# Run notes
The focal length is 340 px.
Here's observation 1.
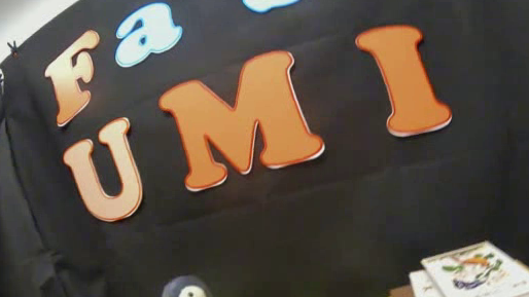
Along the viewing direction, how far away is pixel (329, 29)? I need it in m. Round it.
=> 0.79
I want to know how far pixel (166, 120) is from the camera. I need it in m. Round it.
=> 0.89
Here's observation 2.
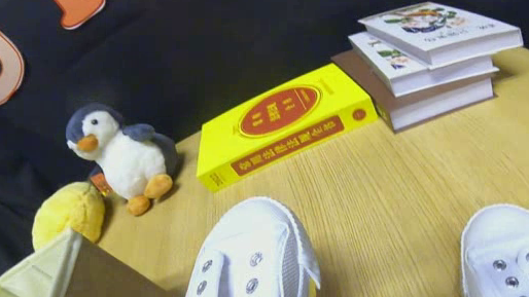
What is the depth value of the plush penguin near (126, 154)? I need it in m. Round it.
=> 0.53
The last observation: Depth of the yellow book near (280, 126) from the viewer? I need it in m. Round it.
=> 0.47
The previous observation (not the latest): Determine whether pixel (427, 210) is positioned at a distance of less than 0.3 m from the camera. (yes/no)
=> no
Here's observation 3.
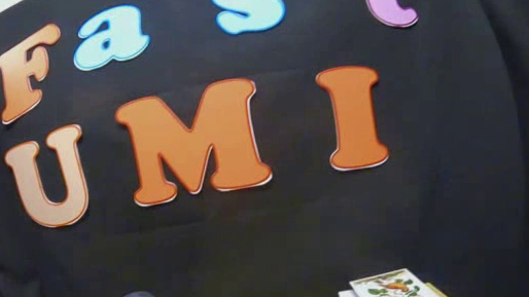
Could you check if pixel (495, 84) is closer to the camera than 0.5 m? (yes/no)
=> no
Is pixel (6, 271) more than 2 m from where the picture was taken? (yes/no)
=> no
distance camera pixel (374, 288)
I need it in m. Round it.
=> 0.66
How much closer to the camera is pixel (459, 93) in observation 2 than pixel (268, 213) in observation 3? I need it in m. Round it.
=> 0.46
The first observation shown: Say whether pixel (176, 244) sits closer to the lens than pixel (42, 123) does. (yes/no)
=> yes
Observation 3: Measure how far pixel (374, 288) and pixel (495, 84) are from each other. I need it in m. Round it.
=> 0.75
